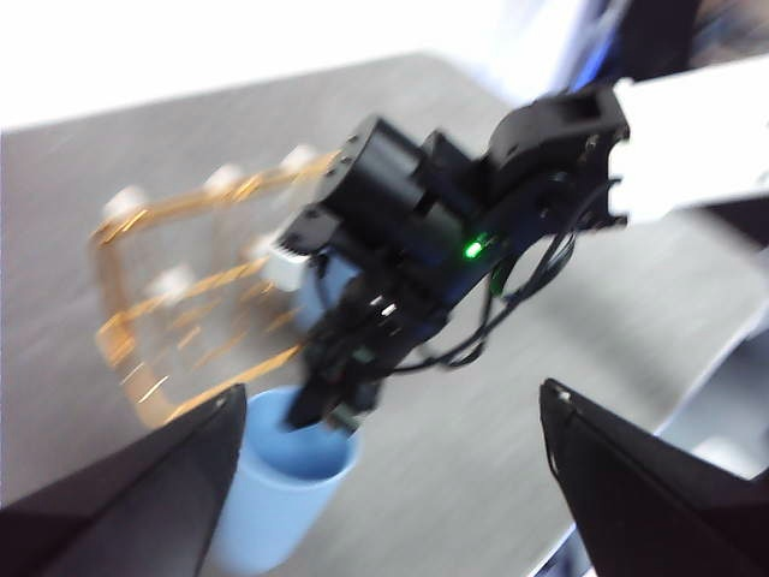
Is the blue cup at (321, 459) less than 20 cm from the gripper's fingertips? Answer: no
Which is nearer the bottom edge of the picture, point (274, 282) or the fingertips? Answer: the fingertips
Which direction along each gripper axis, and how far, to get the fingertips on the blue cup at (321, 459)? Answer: 5.1 cm left, 17.9 cm down, 20.8 cm forward
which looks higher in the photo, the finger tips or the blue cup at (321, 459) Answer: the finger tips
